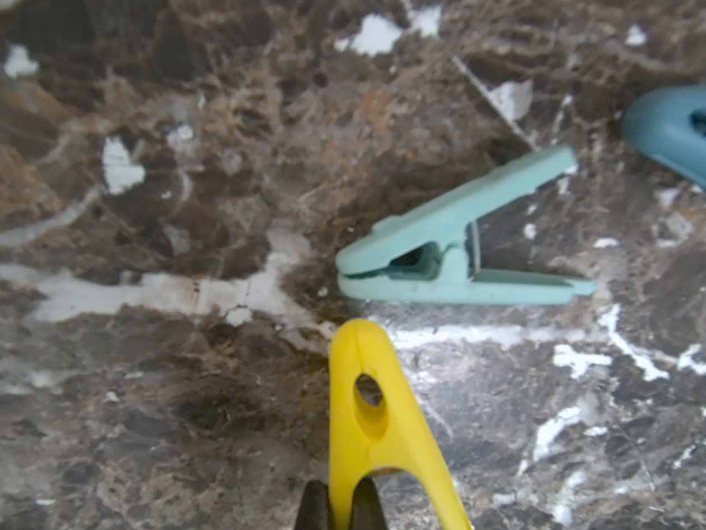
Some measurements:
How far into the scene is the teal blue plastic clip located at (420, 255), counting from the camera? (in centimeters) The estimated depth of the teal blue plastic clip located at (420, 255) from the camera is 9.2 centimetres.
